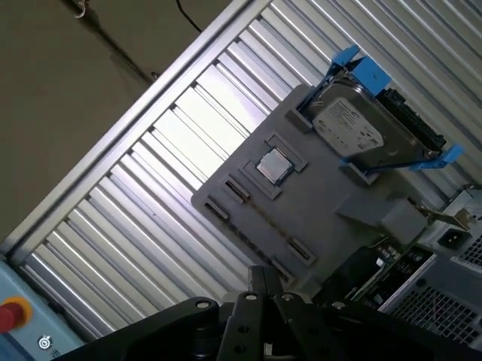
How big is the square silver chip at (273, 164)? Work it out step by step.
True span ≈ 3.5 cm
Endpoints: (264, 155), (284, 176)
Span in pixels = √((284 − 264)² + (176 − 155)²) = 29 px
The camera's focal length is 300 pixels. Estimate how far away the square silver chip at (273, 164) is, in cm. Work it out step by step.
Depth = focal length × true span ÷ span in pixels = 300 × 3.5 ÷ 29 = 36.2 cm
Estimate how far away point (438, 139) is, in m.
0.22
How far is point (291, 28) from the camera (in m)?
0.38
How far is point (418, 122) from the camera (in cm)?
22.4
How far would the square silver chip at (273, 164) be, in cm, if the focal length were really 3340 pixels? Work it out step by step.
Depth = focal length × true span ÷ span in pixels = 3340 × 3.5 ÷ 29 = 403.1 cm
